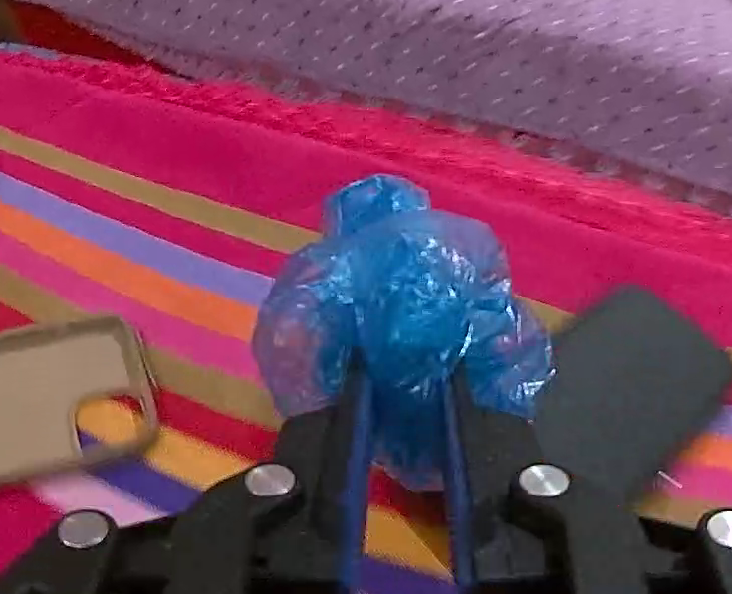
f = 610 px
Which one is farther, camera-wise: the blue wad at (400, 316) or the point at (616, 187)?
the point at (616, 187)

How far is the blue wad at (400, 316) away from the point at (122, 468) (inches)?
approx. 6.3 inches

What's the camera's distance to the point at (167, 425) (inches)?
approx. 9.3 inches

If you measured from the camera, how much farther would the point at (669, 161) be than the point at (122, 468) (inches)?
approx. 23.4 inches

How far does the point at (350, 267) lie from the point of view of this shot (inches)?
approx. 4.9 inches

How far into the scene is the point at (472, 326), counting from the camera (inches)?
approx. 4.5 inches

